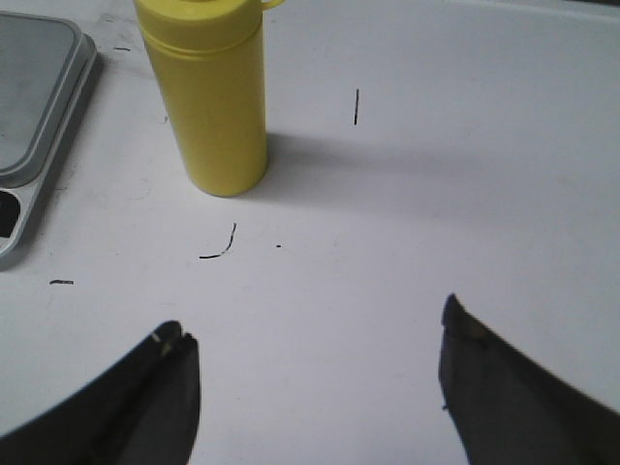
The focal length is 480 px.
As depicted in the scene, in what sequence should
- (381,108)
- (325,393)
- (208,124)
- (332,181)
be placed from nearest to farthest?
(208,124)
(325,393)
(332,181)
(381,108)

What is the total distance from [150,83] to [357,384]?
0.292m

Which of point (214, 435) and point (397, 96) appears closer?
point (214, 435)

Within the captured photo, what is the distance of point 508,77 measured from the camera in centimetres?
43.3

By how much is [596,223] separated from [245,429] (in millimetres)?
299

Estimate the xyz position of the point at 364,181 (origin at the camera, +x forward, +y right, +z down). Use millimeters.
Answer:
(376, 46, -31)

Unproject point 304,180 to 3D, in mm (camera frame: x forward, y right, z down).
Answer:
(373, -2, -32)

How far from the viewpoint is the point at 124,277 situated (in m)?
0.329

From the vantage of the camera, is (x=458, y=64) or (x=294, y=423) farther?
(x=458, y=64)

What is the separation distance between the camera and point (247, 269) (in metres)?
0.338

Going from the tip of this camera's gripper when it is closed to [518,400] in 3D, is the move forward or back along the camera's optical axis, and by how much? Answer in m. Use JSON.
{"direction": "back", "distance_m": 0.040}

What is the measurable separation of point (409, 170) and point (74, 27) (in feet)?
0.940

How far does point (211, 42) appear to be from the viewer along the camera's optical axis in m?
0.229

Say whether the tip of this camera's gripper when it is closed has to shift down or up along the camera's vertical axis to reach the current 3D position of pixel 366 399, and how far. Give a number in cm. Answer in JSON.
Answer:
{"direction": "down", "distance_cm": 8.1}

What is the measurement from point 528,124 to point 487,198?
8.7 centimetres

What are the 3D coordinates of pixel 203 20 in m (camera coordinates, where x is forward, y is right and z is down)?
(0.218, -0.047, -0.091)

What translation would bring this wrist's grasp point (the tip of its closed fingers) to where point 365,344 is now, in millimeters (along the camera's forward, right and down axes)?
(203, 36, 50)

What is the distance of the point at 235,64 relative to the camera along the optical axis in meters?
0.246

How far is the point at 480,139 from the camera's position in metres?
0.400

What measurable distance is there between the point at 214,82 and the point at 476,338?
0.658ft

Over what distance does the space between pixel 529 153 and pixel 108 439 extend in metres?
0.398

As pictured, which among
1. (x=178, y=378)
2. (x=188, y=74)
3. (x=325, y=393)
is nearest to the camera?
(x=178, y=378)

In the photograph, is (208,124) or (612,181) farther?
(612,181)

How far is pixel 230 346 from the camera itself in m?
0.314

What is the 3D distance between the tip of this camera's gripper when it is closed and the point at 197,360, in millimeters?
30

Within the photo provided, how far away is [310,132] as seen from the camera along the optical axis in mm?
394

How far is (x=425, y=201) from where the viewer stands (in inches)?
14.60
